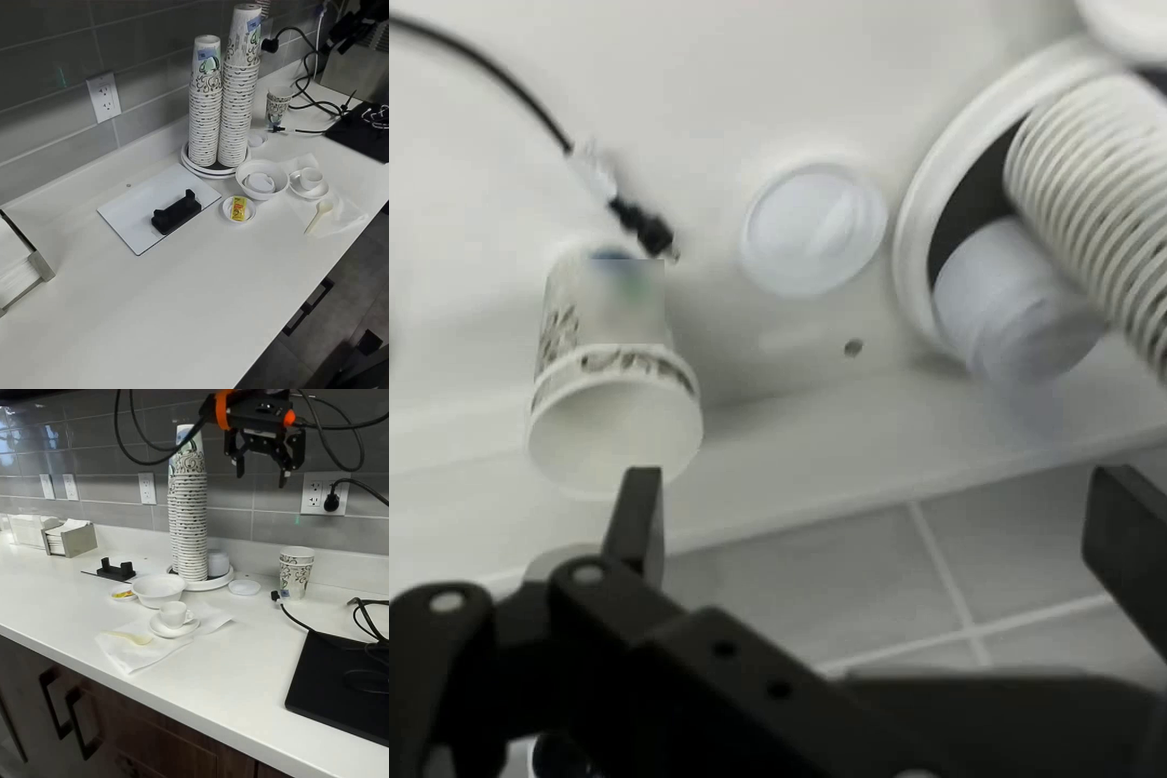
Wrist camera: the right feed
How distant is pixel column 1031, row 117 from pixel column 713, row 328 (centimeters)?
22.5
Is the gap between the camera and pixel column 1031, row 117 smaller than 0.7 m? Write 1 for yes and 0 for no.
1
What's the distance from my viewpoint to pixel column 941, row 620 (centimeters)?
47.0
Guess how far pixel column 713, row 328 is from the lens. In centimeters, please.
52.2
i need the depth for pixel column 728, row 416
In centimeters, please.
56.9
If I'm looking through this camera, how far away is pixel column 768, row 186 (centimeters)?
45.2
